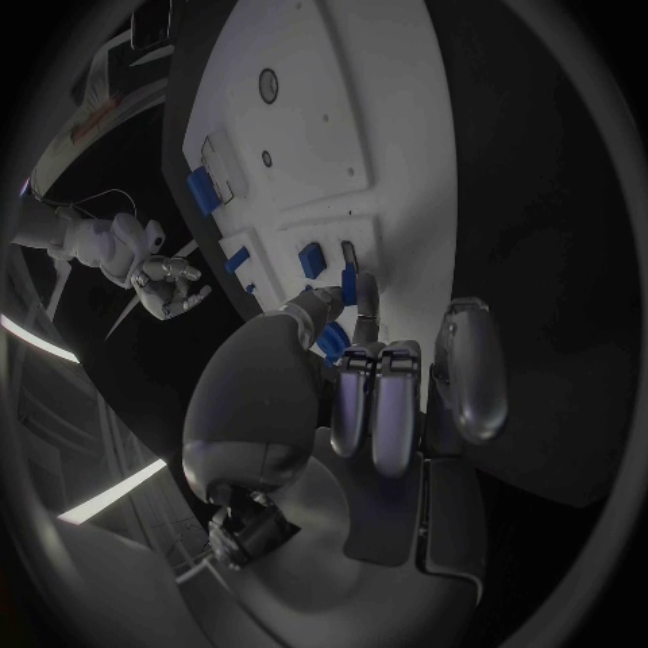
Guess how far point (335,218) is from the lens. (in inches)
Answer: 5.2
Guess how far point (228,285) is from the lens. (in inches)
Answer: 21.3
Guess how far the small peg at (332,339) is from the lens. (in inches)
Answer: 9.2
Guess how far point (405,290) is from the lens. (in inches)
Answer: 5.3
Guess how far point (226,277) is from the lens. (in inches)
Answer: 20.1
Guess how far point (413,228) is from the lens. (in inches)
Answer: 4.0
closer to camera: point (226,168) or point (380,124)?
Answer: point (380,124)
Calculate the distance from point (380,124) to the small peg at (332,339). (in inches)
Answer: 7.5
